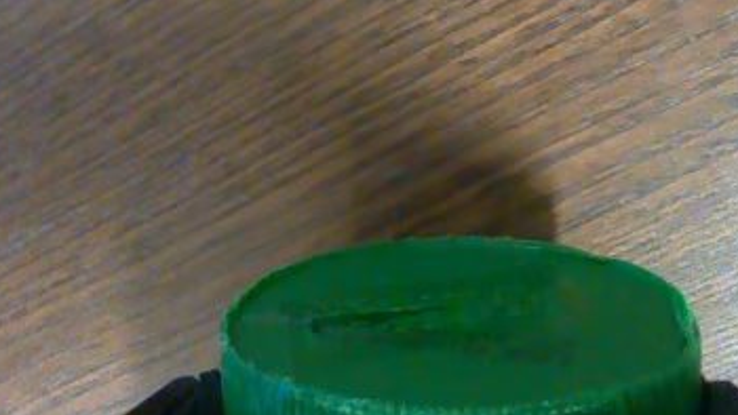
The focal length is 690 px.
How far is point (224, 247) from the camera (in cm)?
14.0
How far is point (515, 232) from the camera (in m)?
0.131
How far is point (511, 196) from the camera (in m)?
0.130
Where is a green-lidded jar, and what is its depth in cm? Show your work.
Position in the image: (462, 371)
Edges: (224, 394), (698, 394)
Apparent size = 698 - 224 = 474 px
True size: about 5.5 cm
Distance = focal length * true size / apparent size = 690 * 5.5 / 474 = 8.0 cm
